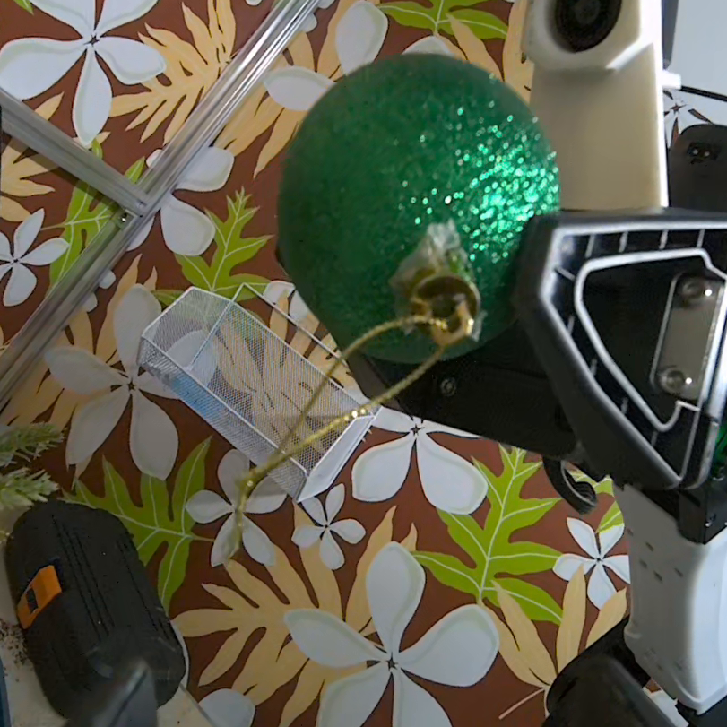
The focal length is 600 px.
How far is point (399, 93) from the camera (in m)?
0.11
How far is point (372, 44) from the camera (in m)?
0.86
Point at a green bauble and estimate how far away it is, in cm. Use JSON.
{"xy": [421, 146], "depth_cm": 10.2}
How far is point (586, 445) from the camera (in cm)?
14.1
